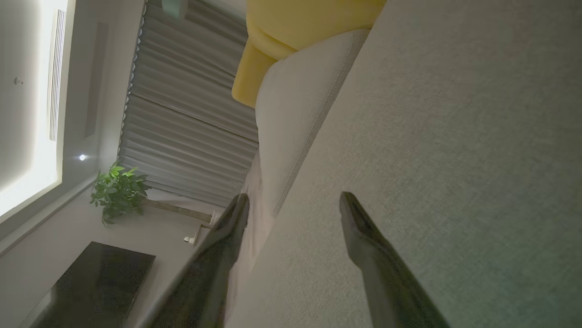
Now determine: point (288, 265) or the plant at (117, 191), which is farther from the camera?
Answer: The plant at (117, 191).
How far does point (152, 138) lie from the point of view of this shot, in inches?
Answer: About 139.4 in.
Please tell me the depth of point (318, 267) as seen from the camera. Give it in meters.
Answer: About 0.235 m.
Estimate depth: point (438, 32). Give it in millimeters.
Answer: About 190 mm.
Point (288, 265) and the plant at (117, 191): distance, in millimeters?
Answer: About 3477 mm.
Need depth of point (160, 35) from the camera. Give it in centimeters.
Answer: About 297.8 cm.
